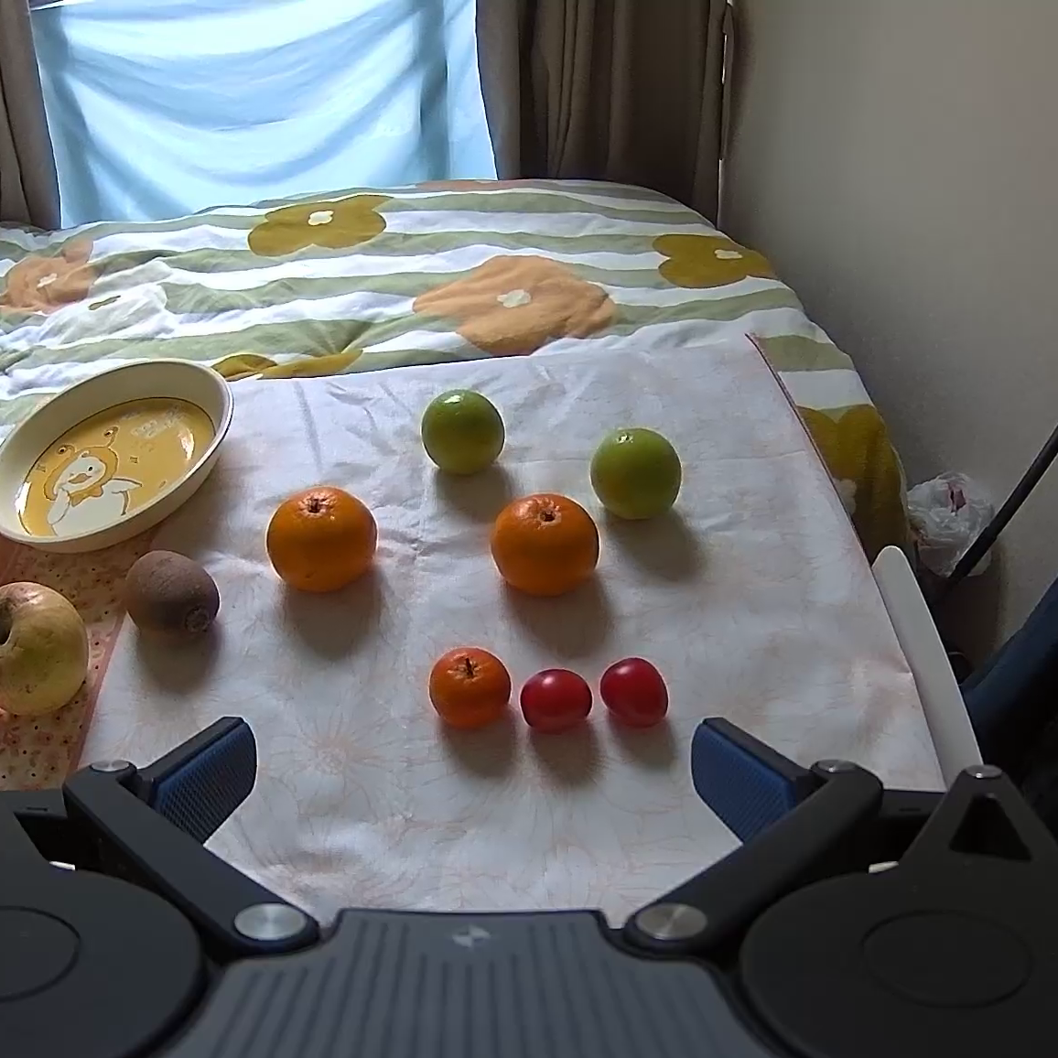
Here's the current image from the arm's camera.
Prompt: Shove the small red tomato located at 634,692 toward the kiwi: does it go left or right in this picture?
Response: left

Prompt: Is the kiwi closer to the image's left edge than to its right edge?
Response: yes

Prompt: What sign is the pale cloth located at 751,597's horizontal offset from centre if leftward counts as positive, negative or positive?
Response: negative

